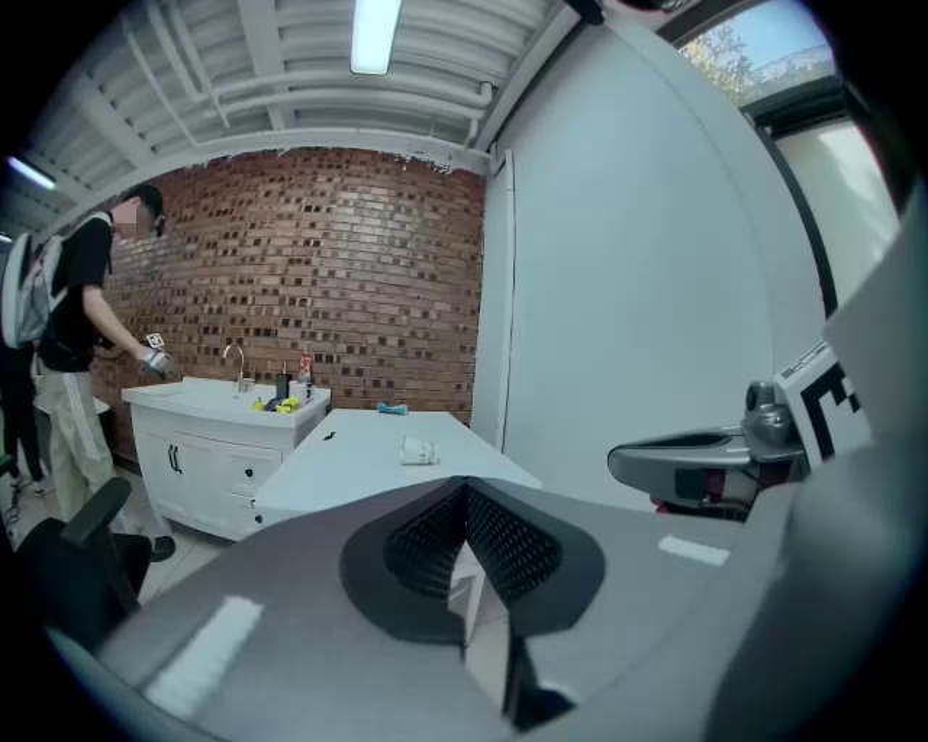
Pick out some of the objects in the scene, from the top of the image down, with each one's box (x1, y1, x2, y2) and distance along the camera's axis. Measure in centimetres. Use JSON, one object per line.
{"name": "white cup", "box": [290, 381, 310, 406], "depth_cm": 88.9}
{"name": "white cup", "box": [400, 436, 439, 465], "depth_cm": 50.4}

